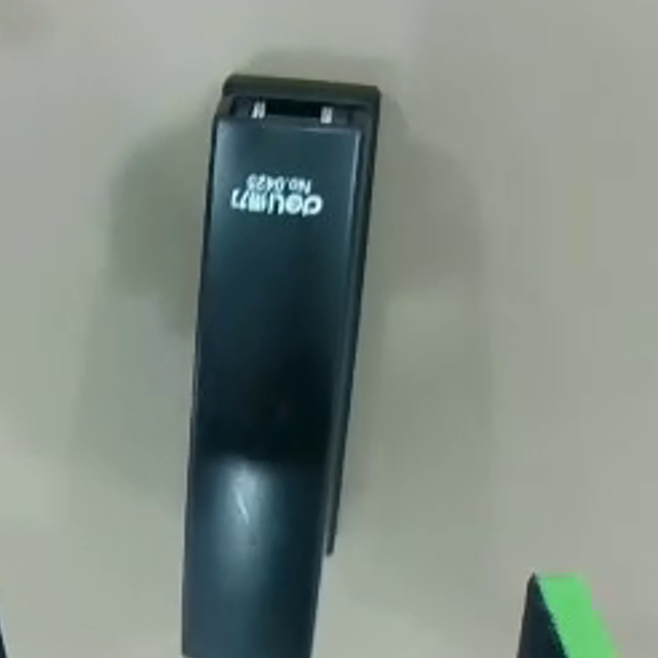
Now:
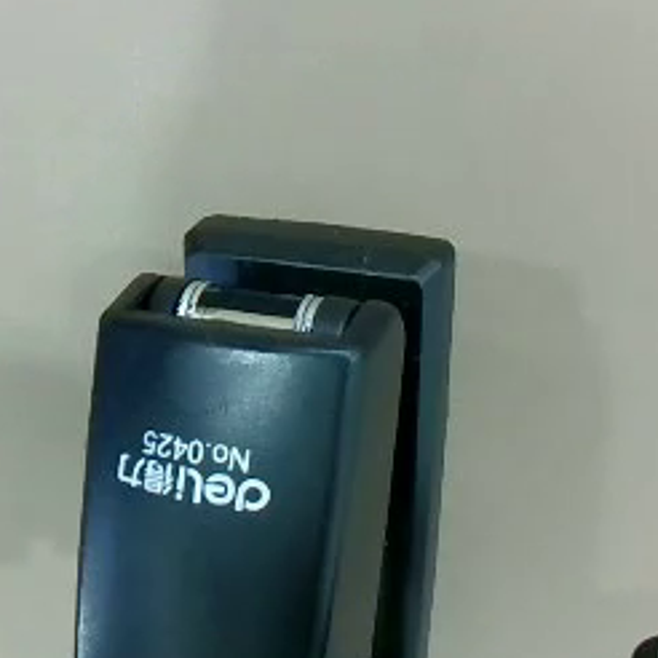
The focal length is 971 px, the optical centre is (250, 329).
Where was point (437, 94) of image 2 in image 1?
[507, 26]
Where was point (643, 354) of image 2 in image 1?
[639, 242]
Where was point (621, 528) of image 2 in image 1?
[613, 384]
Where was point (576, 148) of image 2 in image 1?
[602, 78]
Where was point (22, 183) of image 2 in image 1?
[211, 46]
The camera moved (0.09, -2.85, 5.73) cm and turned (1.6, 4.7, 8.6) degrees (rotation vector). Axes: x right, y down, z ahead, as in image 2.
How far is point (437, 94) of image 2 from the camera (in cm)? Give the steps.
Same point in image 1: (507, 26)
Lens distortion: too large to triangulate
Depth by eye ~ 13.2 cm
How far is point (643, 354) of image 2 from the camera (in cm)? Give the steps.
Same point in image 1: (639, 242)
Lens distortion: too large to triangulate
Depth by eye ~ 15.0 cm
